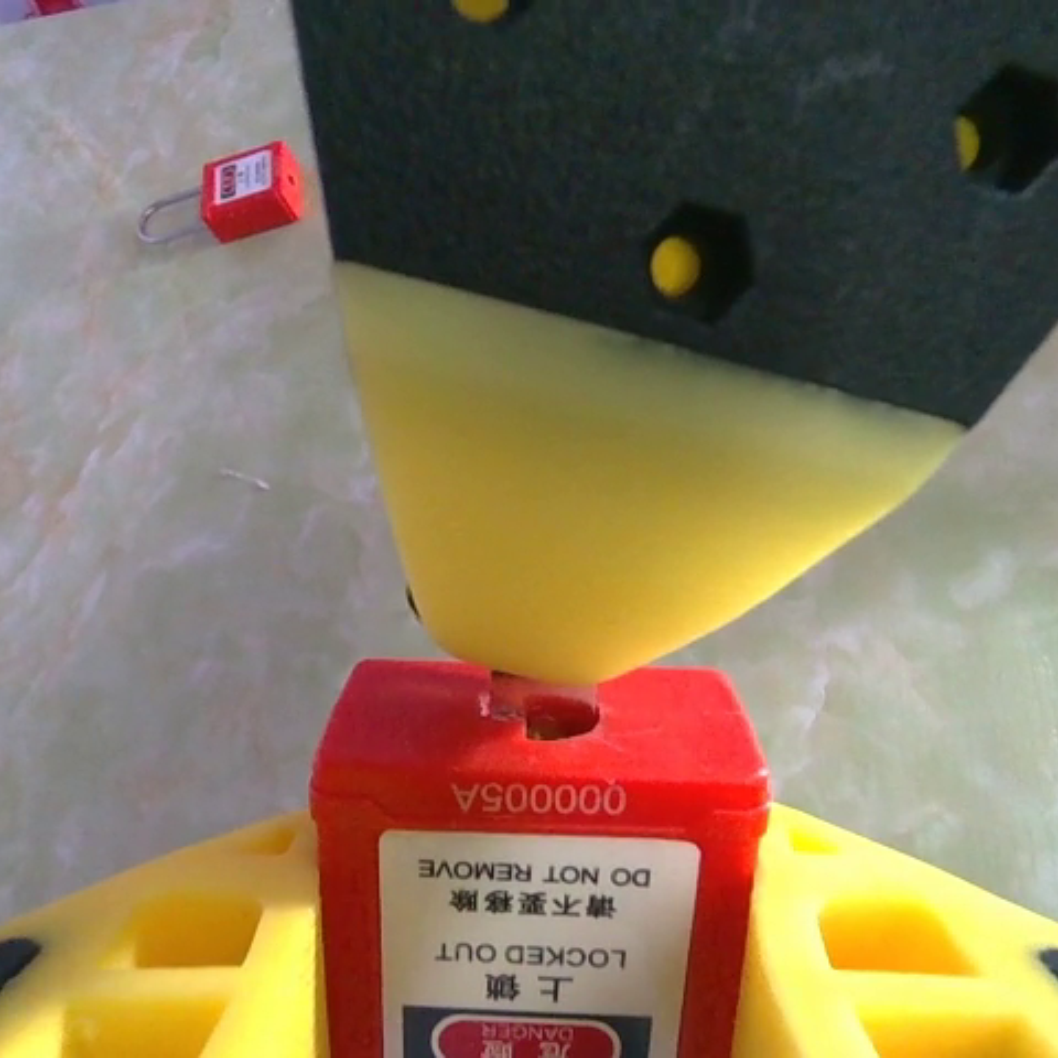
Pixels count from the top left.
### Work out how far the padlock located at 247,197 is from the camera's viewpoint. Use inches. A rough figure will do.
About 17in

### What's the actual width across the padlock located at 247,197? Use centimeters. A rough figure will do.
About 4cm

